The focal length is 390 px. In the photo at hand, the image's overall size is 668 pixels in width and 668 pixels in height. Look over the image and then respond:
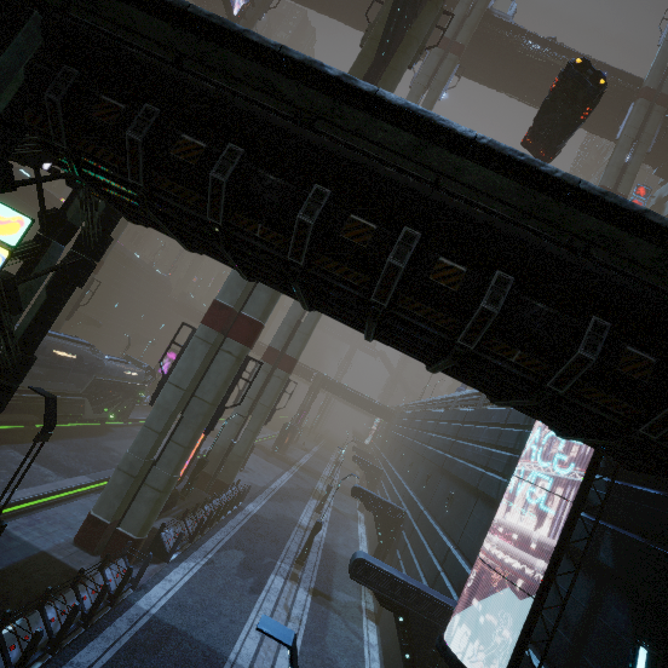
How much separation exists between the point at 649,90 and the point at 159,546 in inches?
1681

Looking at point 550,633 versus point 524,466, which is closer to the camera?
point 550,633

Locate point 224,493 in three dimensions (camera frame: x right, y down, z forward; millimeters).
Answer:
(-6420, 9465, 22708)

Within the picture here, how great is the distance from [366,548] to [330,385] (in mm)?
31957

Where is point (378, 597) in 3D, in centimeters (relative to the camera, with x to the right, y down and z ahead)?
(138, 816, 1147)

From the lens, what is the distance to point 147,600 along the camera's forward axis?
12.9 m

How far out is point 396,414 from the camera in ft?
182

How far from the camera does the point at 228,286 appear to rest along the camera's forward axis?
51.6 ft

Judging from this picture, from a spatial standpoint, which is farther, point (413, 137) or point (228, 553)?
point (228, 553)

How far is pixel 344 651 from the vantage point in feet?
49.6

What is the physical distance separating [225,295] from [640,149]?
1245 inches

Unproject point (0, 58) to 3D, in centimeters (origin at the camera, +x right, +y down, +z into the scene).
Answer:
(-517, -425, 656)

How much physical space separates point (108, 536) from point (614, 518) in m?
16.2

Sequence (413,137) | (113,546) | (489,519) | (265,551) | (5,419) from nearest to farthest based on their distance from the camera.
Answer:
1. (413,137)
2. (489,519)
3. (113,546)
4. (265,551)
5. (5,419)

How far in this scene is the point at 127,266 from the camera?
5129 cm

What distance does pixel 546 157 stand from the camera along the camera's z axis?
17.3 meters

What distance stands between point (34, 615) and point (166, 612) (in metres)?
4.34

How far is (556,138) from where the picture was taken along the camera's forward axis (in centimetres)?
1607

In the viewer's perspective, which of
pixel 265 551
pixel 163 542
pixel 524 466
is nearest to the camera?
pixel 524 466

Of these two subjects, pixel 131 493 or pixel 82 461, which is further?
pixel 82 461

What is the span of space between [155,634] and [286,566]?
9342 millimetres

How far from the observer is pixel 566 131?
15494mm

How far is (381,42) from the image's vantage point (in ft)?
54.4
